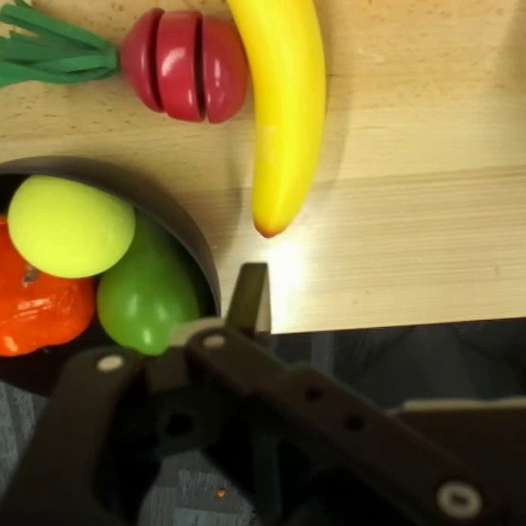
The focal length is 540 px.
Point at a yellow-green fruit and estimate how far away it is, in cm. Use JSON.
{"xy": [71, 221], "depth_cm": 27.0}
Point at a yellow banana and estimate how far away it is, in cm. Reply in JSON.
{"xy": [276, 23], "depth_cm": 23.7}
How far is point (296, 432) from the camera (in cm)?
8.5
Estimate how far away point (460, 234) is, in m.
0.34
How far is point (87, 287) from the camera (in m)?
0.32
